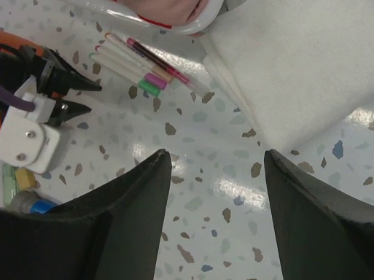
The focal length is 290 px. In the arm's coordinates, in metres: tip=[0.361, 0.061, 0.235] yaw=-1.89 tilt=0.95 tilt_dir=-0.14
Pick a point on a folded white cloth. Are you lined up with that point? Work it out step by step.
Folded white cloth: pixel (308, 50)
Going straight down, the gripper lands at: (261, 143)
Gap right in the image ≈ 0.058 m
Gap up in the image ≈ 0.104 m
Image right, in the arm's axes = (cos(yaw), sin(yaw)) = (cos(-1.89), sin(-1.89)) = (-0.314, -0.949)
Image up, in the arm's axes = (-sin(yaw), cos(yaw)) = (0.949, -0.314)
Move = gap right × image right + gap up × image up = 0.058 × (-0.314, -0.949) + 0.104 × (0.949, -0.314) = (0.080, -0.088) m
Target = tip + move = (0.361, 0.061) + (0.080, -0.088) = (0.441, -0.027) m
Distance to move = √(0.080² + (-0.088)²) = 0.119 m
Lined up (within 0.02 m)? 0.119 ≥ 0.02, so no
